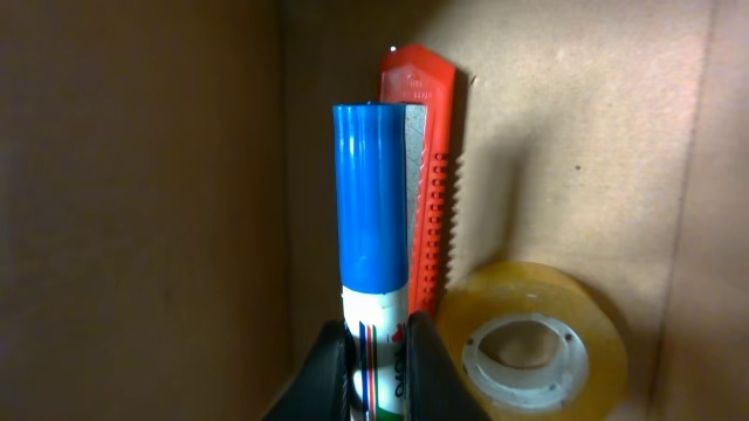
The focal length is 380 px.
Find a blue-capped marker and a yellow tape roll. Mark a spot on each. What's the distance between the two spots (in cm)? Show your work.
Blue-capped marker: pixel (370, 123), depth ~ 6.7 cm
Yellow tape roll: pixel (557, 379), depth ~ 12.7 cm
Gap in the image plane ~ 9.6 cm
Depth gap = 12.7 - 6.7 = 6.0 cm
Straight-line distance = sqrt(gap in the image plane**2 + depth gap**2) = sqrt(9.6**2 + 6.0**2) = 11.3 cm
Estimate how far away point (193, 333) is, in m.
0.102
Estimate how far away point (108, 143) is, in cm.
7.4
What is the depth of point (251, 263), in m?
0.126
